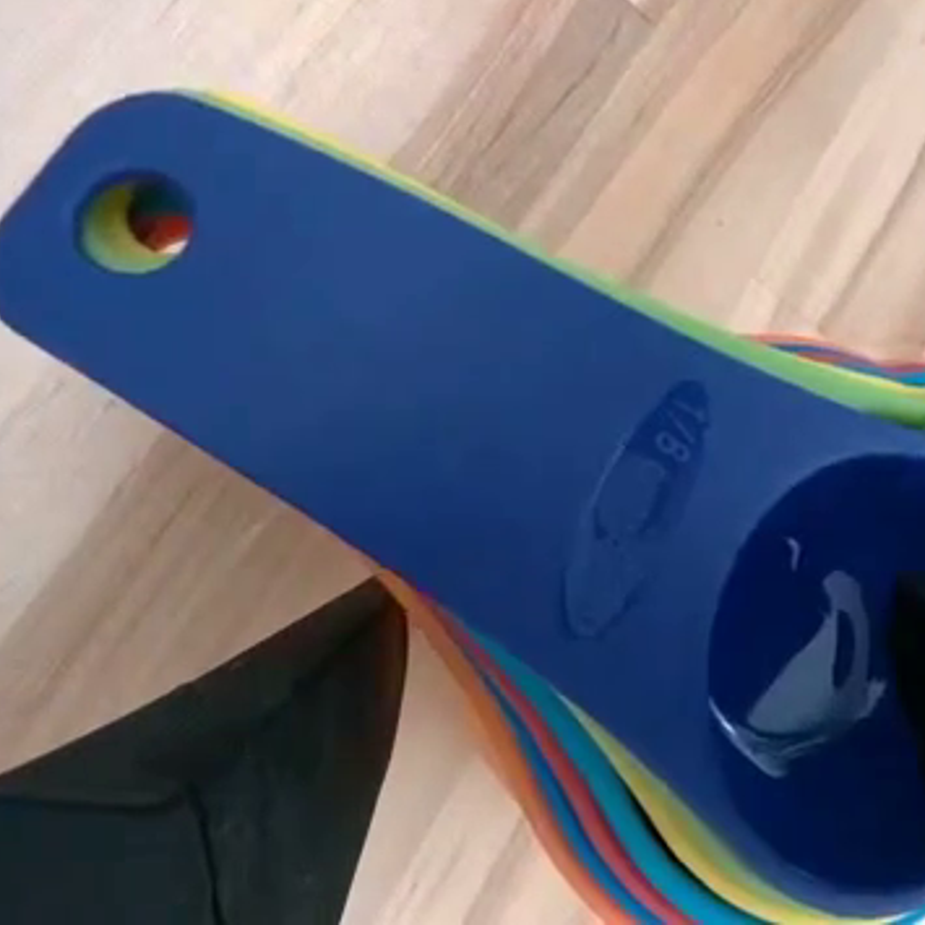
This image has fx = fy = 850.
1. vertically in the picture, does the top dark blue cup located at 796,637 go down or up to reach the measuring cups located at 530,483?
up
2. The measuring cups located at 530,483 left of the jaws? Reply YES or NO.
YES
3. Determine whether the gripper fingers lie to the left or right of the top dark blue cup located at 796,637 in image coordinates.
left
